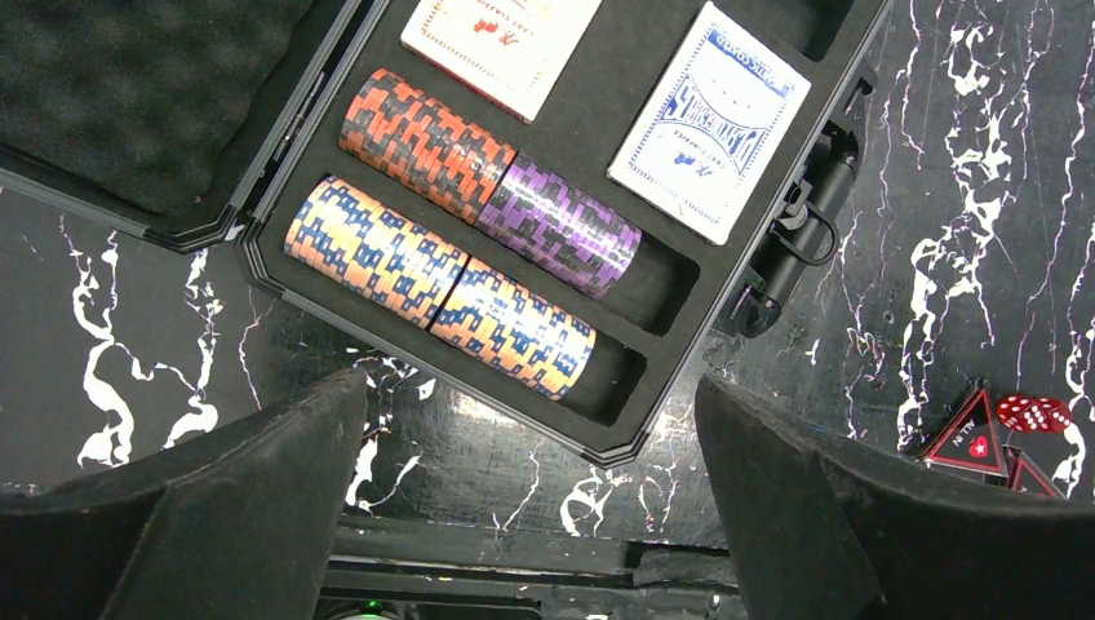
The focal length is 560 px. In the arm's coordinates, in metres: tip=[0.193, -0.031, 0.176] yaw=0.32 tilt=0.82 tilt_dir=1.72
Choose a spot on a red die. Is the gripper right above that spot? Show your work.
Red die: pixel (1028, 413)
Going straight down, the gripper lands at: (491, 339)
Error right in the picture ≈ 0.358 m
Error up in the picture ≈ -0.062 m
Picture right, in the arm's axes = (cos(yaw), sin(yaw)) = (cos(0.32), sin(0.32)) = (0.949, 0.315)
Picture up, in the arm's axes = (-sin(yaw), cos(yaw)) = (-0.315, 0.949)
Move = error right × picture right + error up × picture up = 0.358 × (0.949, 0.315) + (-0.062) × (-0.315, 0.949) = (0.359, 0.054) m
Target = tip + move = (0.193, -0.031) + (0.359, 0.054) = (0.552, 0.023) m
Length of the move = √(0.359² + 0.054²) = 0.363 m
Lined up (within 0.02 m)? 0.363 ≥ 0.02, so no
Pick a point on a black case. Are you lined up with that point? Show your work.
Black case: pixel (815, 31)
Going straight down, the gripper lands at: (491, 339)
Error right in the picture ≈ 0.173 m
Error up in the picture ≈ 0.156 m
Picture right, in the arm's axes = (cos(yaw), sin(yaw)) = (cos(0.32), sin(0.32)) = (0.949, 0.315)
Picture up, in the arm's axes = (-sin(yaw), cos(yaw)) = (-0.315, 0.949)
Move = error right × picture right + error up × picture up = 0.173 × (0.949, 0.315) + 0.156 × (-0.315, 0.949) = (0.115, 0.203) m
Target = tip + move = (0.193, -0.031) + (0.115, 0.203) = (0.308, 0.172) m
Length of the move = √(0.115² + 0.203²) = 0.233 m
Lined up (within 0.02 m)? 0.233 ≥ 0.02, so no
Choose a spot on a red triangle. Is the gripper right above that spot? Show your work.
Red triangle: pixel (963, 446)
Going straight down, the gripper lands at: (491, 339)
Error right in the picture ≈ 0.319 m
Error up in the picture ≈ -0.084 m
Picture right, in the arm's axes = (cos(yaw), sin(yaw)) = (cos(0.32), sin(0.32)) = (0.949, 0.315)
Picture up, in the arm's axes = (-sin(yaw), cos(yaw)) = (-0.315, 0.949)
Move = error right × picture right + error up × picture up = 0.319 × (0.949, 0.315) + (-0.084) × (-0.315, 0.949) = (0.329, 0.021) m
Target = tip + move = (0.193, -0.031) + (0.329, 0.021) = (0.522, -0.010) m
Length of the move = √(0.329² + 0.021²) = 0.330 m
Lined up (within 0.02 m)? 0.330 ≥ 0.02, so no
